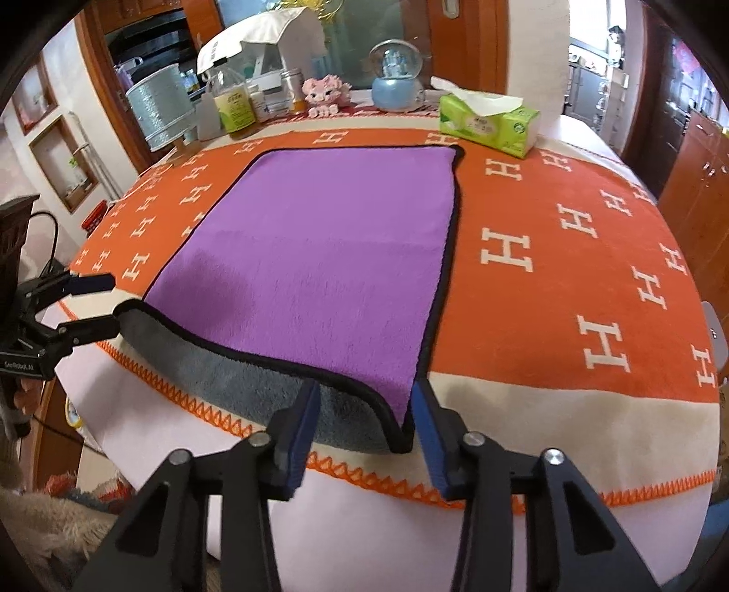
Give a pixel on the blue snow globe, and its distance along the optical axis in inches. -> (396, 86), 14.7 in
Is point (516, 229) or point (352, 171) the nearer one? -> Of point (516, 229) and point (352, 171), the camera is closer to point (516, 229).
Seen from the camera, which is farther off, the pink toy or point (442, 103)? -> Seen from the camera, of the pink toy and point (442, 103) the further one is the pink toy.
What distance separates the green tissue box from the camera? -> The green tissue box is at a depth of 10.9 in.
